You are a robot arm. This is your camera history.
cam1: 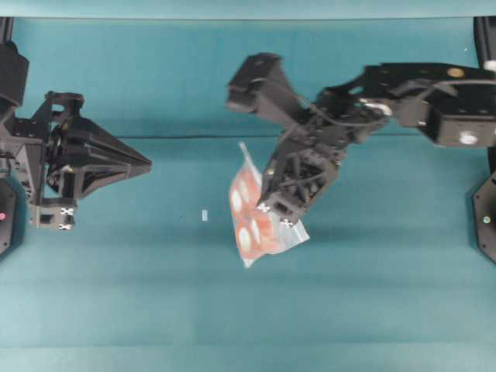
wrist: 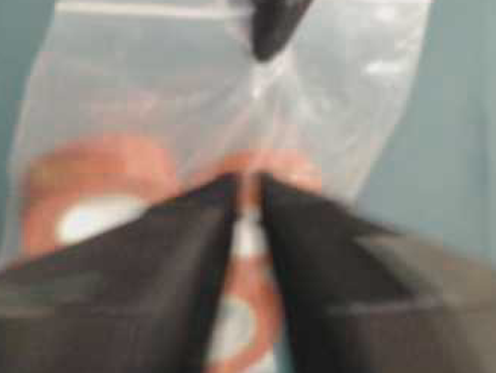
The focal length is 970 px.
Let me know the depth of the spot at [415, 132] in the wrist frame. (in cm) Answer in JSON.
{"answer_cm": 56.4}
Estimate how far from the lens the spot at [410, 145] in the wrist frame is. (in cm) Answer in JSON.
{"answer_cm": 55.7}
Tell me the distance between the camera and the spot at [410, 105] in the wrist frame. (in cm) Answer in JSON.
{"answer_cm": 57.7}
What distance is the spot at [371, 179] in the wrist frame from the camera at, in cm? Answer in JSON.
{"answer_cm": 53.1}
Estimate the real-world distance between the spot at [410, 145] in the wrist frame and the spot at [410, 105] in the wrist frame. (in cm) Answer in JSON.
{"answer_cm": 3.2}
